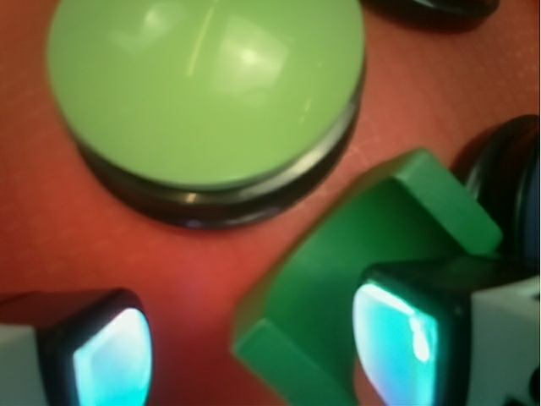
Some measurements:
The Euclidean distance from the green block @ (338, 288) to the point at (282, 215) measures 3 cm.
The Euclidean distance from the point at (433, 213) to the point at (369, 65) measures 6 cm.
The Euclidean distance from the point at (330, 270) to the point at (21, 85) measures 11 cm.
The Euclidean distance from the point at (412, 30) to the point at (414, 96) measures 3 cm.
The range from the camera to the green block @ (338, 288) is 7 cm.
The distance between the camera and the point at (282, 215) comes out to 9 cm.
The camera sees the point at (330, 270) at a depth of 7 cm.
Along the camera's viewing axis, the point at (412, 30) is 10 cm out.
